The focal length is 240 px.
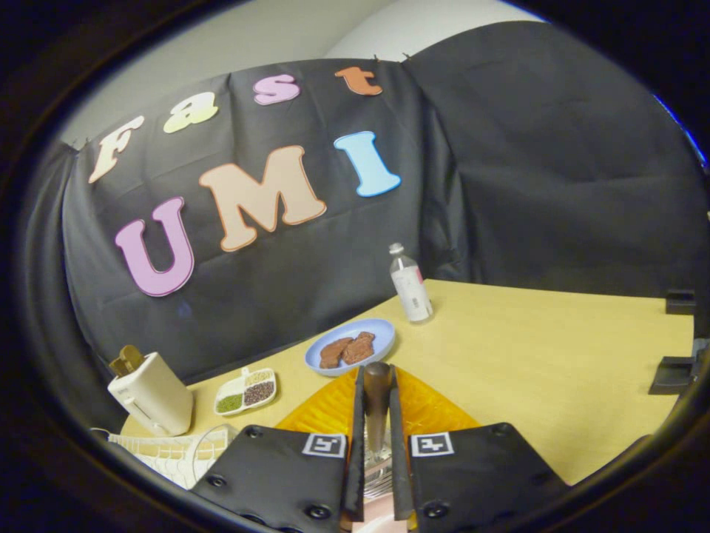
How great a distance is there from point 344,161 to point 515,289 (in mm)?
751

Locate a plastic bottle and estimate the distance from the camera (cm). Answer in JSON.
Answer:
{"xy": [410, 283], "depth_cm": 51.8}

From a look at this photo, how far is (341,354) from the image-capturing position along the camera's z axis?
0.480m

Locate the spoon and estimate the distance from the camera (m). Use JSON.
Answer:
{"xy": [376, 403], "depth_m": 0.103}

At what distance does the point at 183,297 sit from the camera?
625 millimetres

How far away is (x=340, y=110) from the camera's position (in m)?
0.800

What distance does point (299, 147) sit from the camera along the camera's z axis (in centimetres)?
75.5

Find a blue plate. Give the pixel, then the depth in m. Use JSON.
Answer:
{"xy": [376, 334], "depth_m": 0.527}

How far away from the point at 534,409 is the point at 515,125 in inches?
39.86

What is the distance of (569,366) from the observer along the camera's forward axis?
187 mm

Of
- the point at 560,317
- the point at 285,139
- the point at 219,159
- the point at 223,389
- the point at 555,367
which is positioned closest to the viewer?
the point at 555,367

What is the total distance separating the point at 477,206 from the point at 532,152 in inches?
15.07

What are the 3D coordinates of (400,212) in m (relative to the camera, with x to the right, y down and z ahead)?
(0.168, -0.233, 0.881)

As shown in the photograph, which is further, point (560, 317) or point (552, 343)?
point (560, 317)

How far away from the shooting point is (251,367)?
1.799 feet

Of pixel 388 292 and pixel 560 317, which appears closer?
pixel 560 317

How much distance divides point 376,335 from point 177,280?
632 millimetres

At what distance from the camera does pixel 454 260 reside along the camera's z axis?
941 millimetres

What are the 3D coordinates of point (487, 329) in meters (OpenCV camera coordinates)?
(0.243, 0.132, 0.387)

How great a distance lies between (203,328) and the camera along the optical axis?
0.654 m

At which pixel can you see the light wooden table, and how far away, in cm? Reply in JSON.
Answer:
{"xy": [553, 370], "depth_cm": 20.0}

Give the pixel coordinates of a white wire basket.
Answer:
[172,451]

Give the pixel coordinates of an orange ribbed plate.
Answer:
(324,411)
